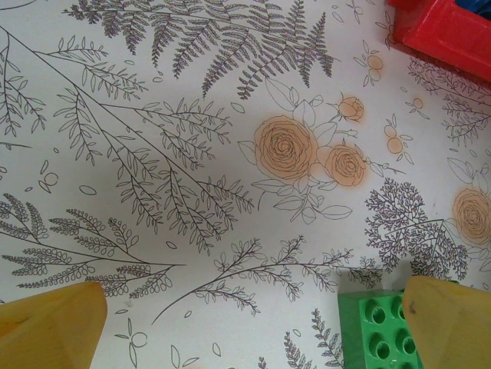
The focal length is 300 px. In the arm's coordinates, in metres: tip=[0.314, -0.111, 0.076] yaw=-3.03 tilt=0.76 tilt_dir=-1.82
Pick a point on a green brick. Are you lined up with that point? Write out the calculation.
Green brick: at (377, 340)
Spot straight below the gripper: (215, 282)
Error right in the picture ≈ 0.077 m
Error up in the picture ≈ -0.029 m
Picture right, in the arm's axes = (cos(yaw), sin(yaw)) = (cos(-3.03), sin(-3.03)) = (-0.994, -0.111)
Picture up, in the arm's axes = (-sin(yaw), cos(yaw)) = (0.111, -0.994)
Move = error right * picture right + error up * picture up = 0.077 * (-0.994, -0.111) + (-0.029) * (0.111, -0.994) = (-0.080, 0.020) m
Target = tip + move = (0.314, -0.111) + (-0.080, 0.020) = (0.234, -0.091) m
Length of the move = sqrt((-0.080)^2 + 0.020^2) = 0.082 m
Lined up (within 0.02 m)? 0.082 >= 0.02, so no
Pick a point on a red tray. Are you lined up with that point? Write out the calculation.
Red tray: at (437, 28)
Spot straight below the gripper: (215, 282)
Error right in the picture ≈ 0.127 m
Error up in the picture ≈ 0.145 m
Picture right, in the arm's axes = (cos(yaw), sin(yaw)) = (cos(-3.03), sin(-3.03)) = (-0.994, -0.111)
Picture up, in the arm's axes = (-sin(yaw), cos(yaw)) = (0.111, -0.994)
Move = error right * picture right + error up * picture up = 0.127 * (-0.994, -0.111) + 0.145 * (0.111, -0.994) = (-0.110, -0.158) m
Target = tip + move = (0.314, -0.111) + (-0.110, -0.158) = (0.204, -0.269) m
Length of the move = sqrt((-0.110)^2 + (-0.158)^2) = 0.193 m
Lined up (within 0.02 m)? 0.193 >= 0.02, so no
